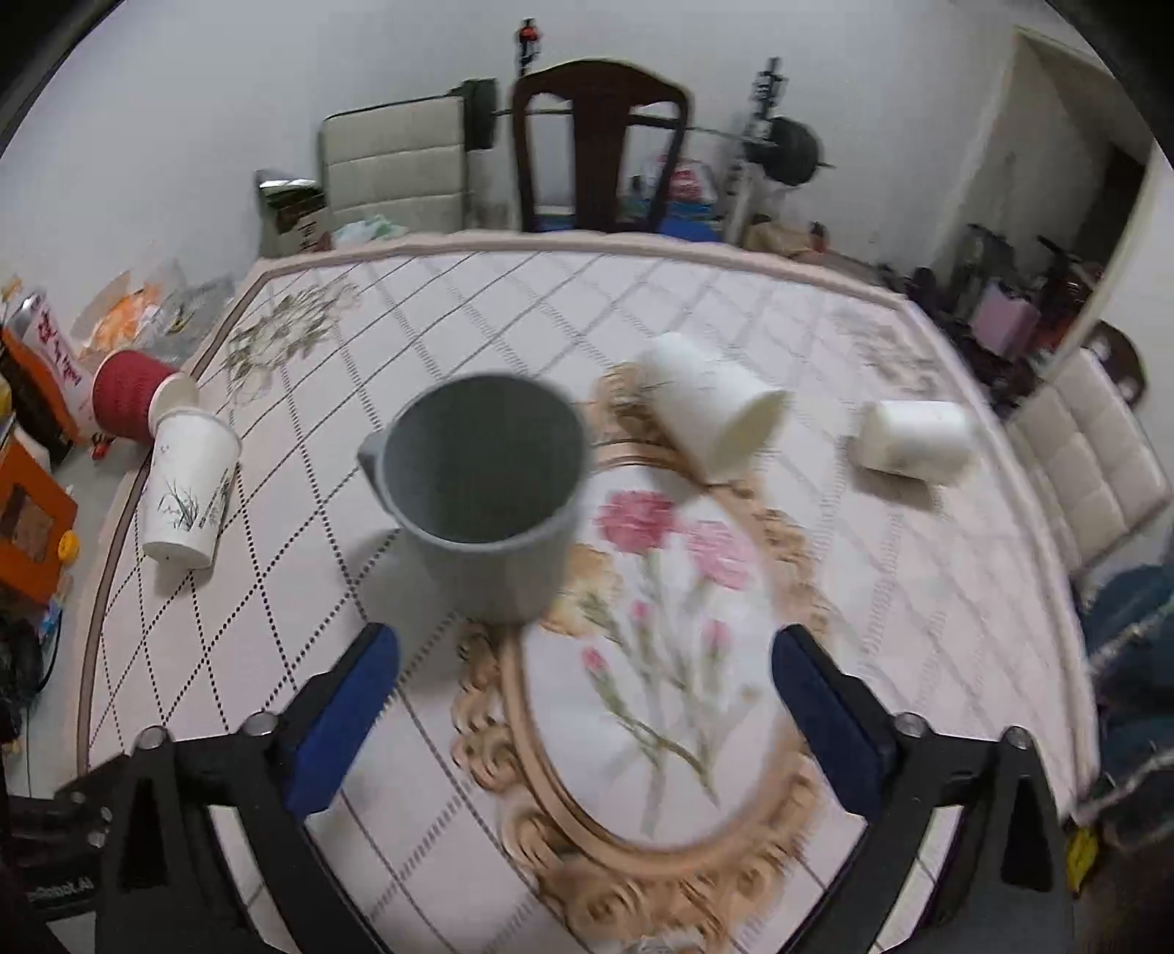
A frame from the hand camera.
### To tow the white paper cup @ [719, 412] farther from the grey cup @ [483, 465], which way should the robot drag it, right or left?
right

### Measured horizontally, which is nearer the right border of the photo: the grey cup @ [483, 465] or the white paper cup @ [719, 412]?
the white paper cup

